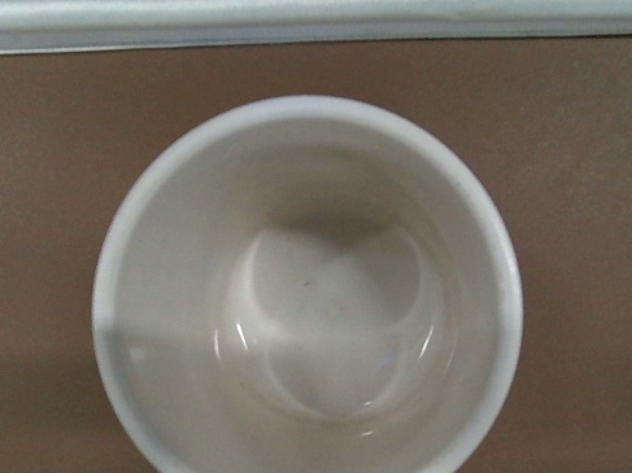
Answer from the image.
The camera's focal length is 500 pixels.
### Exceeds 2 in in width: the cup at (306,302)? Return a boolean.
true

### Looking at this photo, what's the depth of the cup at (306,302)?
~18.8 cm

